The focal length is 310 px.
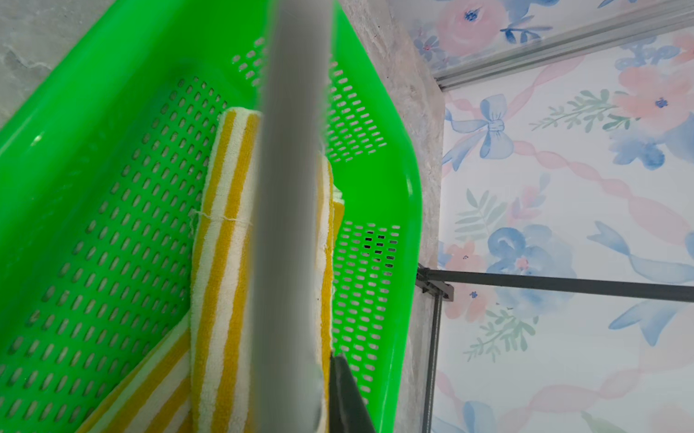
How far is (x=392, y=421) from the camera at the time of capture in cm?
23.8

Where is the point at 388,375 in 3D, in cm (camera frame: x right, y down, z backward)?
(3.0, 11.3, -24.7)

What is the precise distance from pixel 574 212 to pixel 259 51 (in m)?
0.593

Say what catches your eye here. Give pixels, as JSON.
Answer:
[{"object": "blurred grey bar", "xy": [292, 209]}]

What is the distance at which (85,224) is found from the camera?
0.157 metres

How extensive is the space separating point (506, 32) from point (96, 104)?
2.393 ft

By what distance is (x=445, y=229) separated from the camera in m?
0.686

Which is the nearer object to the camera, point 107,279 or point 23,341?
point 23,341

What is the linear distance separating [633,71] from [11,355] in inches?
33.12

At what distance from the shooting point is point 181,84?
20.1 centimetres

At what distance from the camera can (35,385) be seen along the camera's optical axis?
0.142 meters

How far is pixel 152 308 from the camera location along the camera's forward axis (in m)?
0.187

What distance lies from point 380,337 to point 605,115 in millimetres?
596

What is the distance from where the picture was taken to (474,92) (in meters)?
0.719

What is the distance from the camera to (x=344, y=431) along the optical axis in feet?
0.229

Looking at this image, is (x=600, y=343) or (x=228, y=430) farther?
(x=600, y=343)

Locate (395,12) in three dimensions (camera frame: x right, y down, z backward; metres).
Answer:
(0.078, -0.316, -0.504)

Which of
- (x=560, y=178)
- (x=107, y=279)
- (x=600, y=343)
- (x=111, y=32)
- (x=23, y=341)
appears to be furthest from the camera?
(x=560, y=178)
